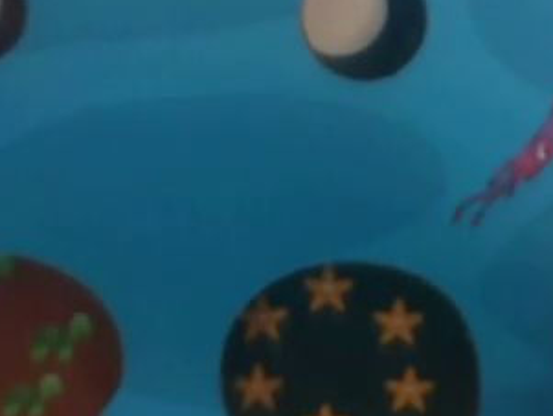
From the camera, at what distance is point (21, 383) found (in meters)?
0.133

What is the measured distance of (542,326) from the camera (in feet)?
0.420

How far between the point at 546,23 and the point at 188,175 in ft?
0.138

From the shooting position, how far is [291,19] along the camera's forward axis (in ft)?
0.389

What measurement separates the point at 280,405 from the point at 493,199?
0.036 metres

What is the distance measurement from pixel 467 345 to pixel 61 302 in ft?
0.155

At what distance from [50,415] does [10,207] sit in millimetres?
26

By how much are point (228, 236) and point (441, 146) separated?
26 mm

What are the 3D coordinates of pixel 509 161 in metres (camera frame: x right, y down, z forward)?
(0.026, -0.005, 0.122)

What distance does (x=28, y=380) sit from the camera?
0.437 feet

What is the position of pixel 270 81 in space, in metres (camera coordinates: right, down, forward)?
(-0.001, -0.013, 0.121)

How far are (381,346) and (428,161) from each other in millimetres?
24

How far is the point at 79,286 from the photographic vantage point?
0.129 metres

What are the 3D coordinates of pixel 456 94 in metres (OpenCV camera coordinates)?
(0.019, -0.012, 0.120)

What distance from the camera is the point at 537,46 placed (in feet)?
0.388

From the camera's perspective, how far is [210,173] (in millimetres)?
124

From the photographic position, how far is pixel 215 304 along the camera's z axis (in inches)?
5.09

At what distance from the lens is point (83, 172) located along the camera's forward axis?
0.124 metres
